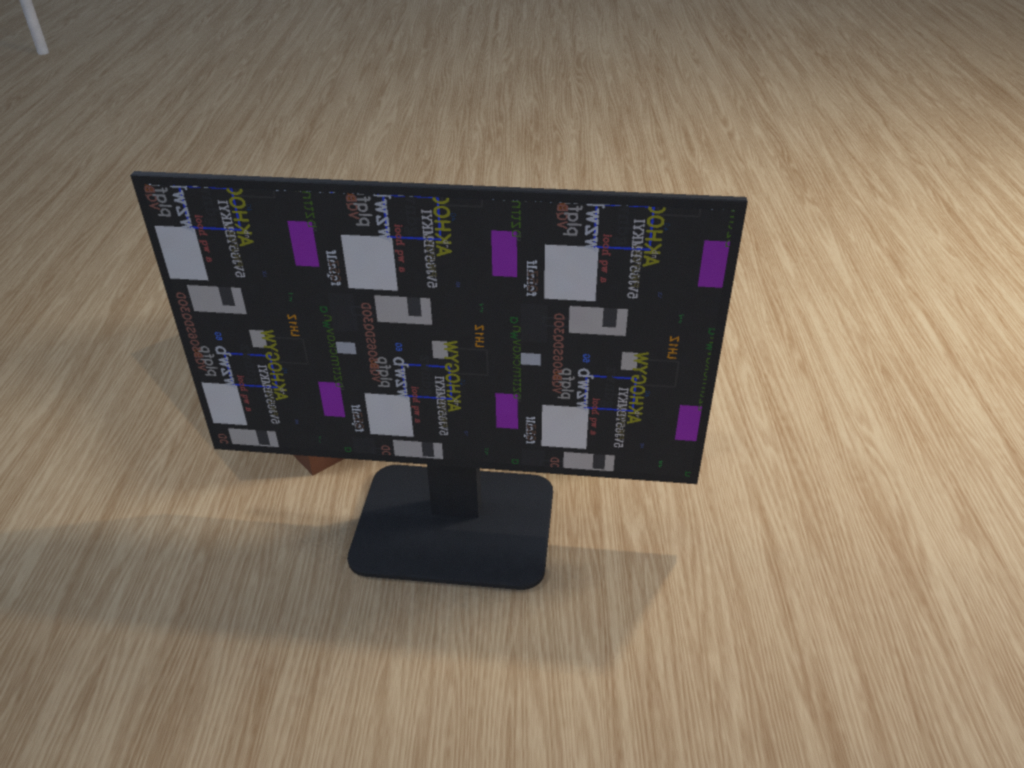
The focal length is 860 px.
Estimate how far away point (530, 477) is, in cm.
104.2
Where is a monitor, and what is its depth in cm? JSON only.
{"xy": [450, 345], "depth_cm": 82.8}
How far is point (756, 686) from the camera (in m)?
0.831
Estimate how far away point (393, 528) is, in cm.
98.0
